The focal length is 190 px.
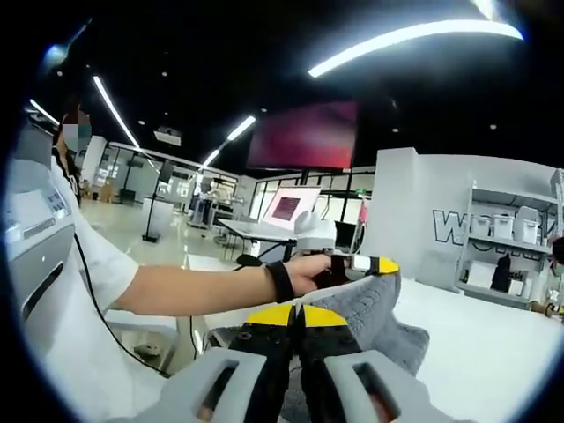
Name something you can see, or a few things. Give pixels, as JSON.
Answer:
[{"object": "grey towel", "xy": [388, 322]}, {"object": "white table", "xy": [493, 352]}]

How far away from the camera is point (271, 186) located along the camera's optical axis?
5.33 metres

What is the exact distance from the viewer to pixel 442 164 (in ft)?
7.07

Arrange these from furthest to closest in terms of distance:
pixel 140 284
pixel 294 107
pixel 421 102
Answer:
pixel 421 102, pixel 294 107, pixel 140 284

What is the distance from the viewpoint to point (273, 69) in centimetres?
192.2

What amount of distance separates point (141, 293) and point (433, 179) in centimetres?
329.3

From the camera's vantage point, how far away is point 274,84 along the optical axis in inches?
87.79

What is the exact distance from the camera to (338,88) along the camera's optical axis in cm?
205.9

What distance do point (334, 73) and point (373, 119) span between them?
40.28 inches

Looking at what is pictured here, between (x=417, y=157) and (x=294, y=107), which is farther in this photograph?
(x=417, y=157)

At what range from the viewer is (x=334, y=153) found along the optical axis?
2.290ft

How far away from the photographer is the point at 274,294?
0.815ft

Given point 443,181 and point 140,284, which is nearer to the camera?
point 140,284

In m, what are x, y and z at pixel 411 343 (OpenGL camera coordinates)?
(0.224, -0.234, -0.240)

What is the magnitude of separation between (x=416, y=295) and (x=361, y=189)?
346.4 centimetres

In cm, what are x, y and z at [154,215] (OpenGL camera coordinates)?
(-262.0, 8.2, -282.6)

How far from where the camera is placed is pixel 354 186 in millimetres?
4078

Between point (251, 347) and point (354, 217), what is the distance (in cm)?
407.0
